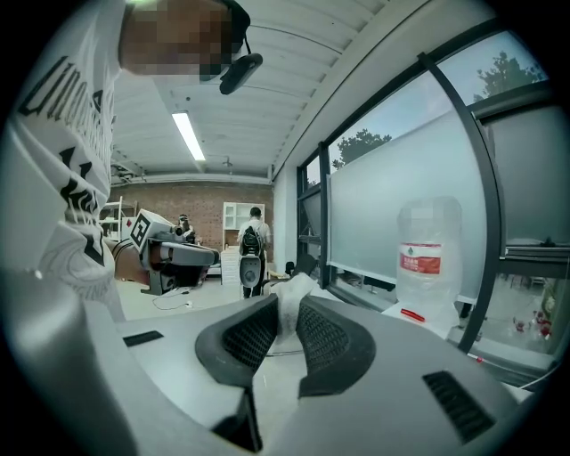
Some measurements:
white wad visible?
Yes.
What distance is the point at (321, 176) from the camera at? I need it in cm. No need to be exact.
187 cm.
is the point at (219, 195) closer than 200 cm to the camera
No.
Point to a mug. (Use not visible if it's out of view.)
not visible
